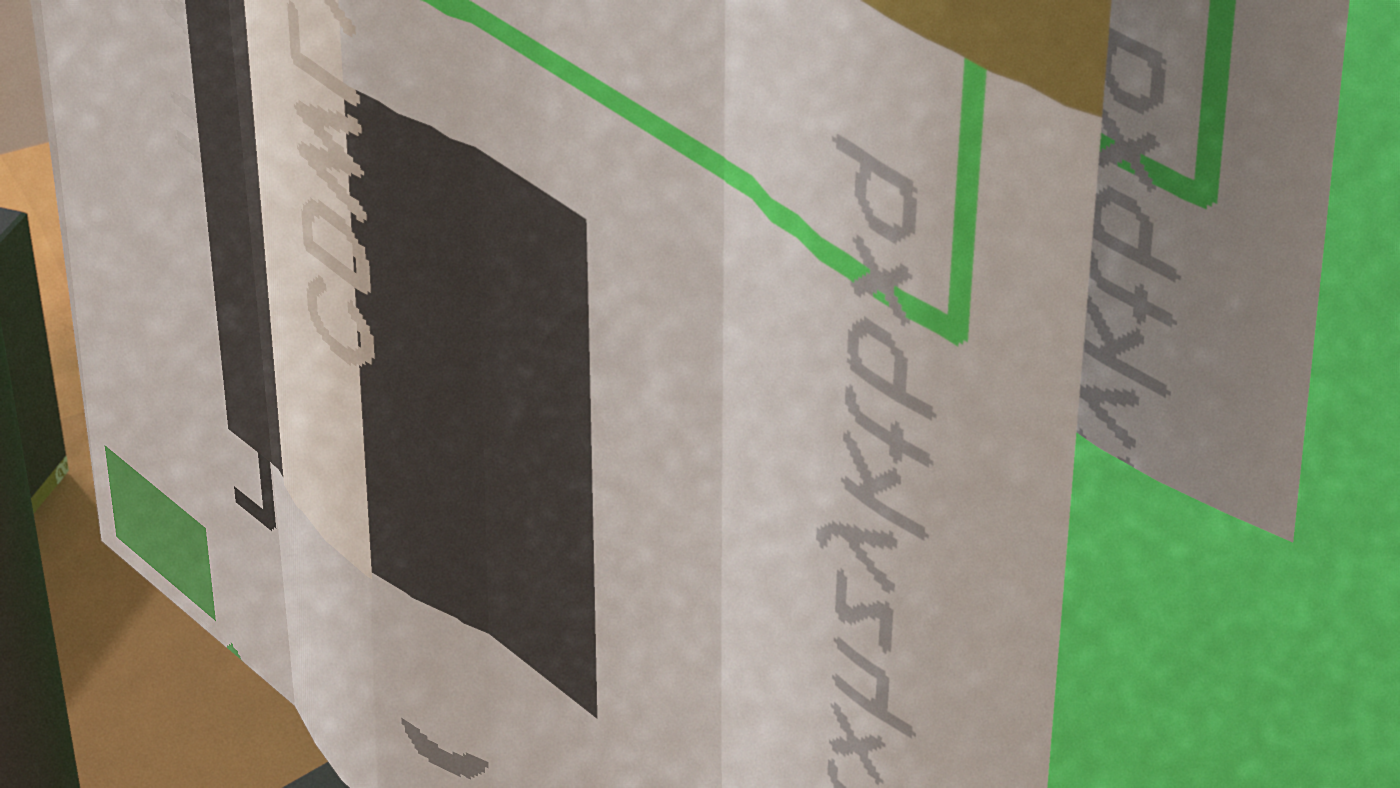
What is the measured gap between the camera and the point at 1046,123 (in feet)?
0.945

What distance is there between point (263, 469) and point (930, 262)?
0.501 feet

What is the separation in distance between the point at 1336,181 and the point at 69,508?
0.372 meters

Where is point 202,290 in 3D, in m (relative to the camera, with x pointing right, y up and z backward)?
(-0.063, 0.013, -0.429)

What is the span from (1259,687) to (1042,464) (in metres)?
0.282

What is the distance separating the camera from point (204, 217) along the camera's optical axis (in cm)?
42.1

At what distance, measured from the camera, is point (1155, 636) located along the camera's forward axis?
600 mm

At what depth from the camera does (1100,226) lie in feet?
1.108

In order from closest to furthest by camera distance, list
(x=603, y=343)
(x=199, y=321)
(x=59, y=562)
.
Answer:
(x=603, y=343)
(x=199, y=321)
(x=59, y=562)

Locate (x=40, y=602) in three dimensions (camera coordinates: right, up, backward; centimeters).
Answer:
(-11.6, -3.7, -59.3)

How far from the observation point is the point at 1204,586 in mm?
581

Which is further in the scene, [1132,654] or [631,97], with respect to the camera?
[1132,654]

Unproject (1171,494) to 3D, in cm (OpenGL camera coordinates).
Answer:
(8.1, -1.7, -57.9)

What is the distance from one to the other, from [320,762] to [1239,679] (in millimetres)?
222

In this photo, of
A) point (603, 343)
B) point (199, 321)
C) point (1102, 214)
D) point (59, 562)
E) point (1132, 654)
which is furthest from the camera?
point (59, 562)

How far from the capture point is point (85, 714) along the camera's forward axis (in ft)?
2.401

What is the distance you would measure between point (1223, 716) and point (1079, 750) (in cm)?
4.9

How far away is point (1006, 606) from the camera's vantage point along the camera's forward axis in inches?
12.60

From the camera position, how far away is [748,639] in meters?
0.360

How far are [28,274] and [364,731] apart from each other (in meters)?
0.350

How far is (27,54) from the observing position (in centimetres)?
218.7

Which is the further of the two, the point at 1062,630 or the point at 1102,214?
the point at 1062,630
